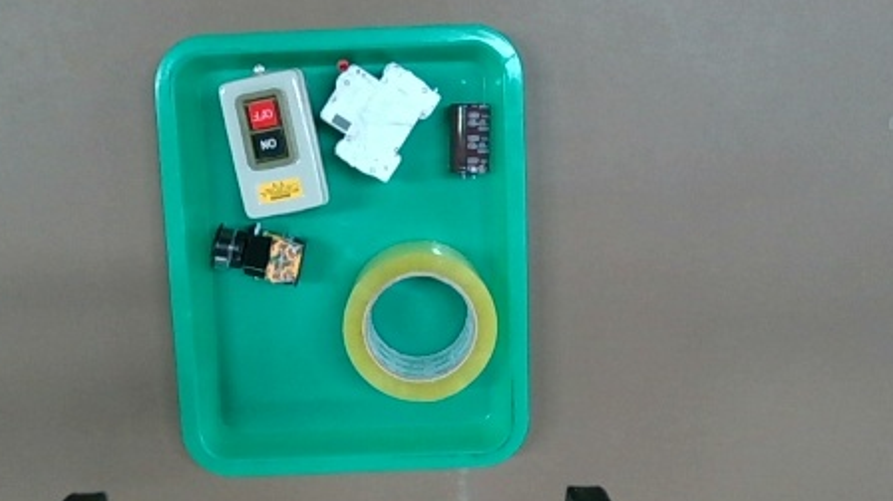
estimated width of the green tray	26.4 centimeters
